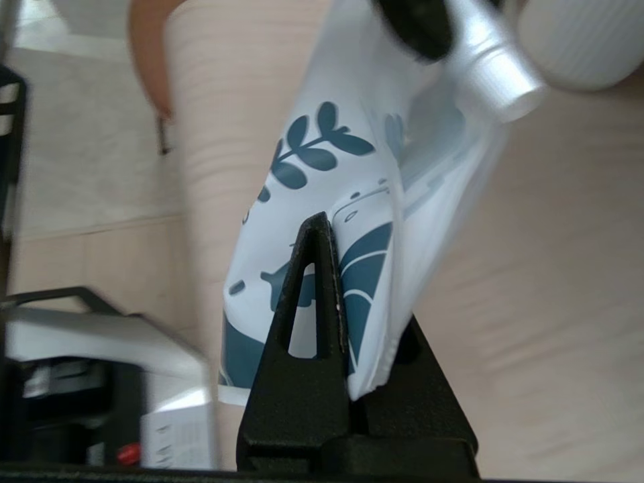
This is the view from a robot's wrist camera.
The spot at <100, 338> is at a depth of 682 mm.
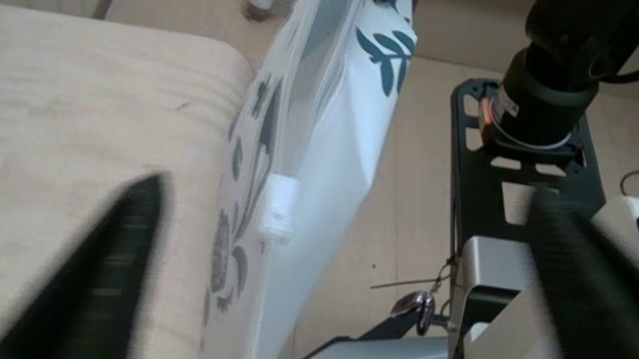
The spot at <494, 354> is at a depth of 428 mm.
